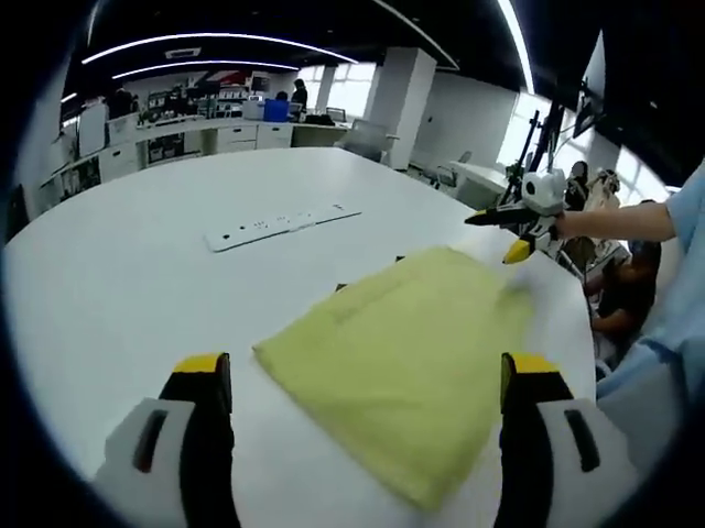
### At what distance from the camera does the spot at pixel column 446, row 208 appear? Measure in inches. Reply in plain English.
I'd say 24.6 inches.

### Less than 100 inches from the camera: is that where the spot at pixel column 223, row 139 is? Reply YES or NO.
YES.

### What depth does the camera see the spot at pixel column 213, row 338 at? Measure in inches. Reply in plain English.
Approximately 6.8 inches.

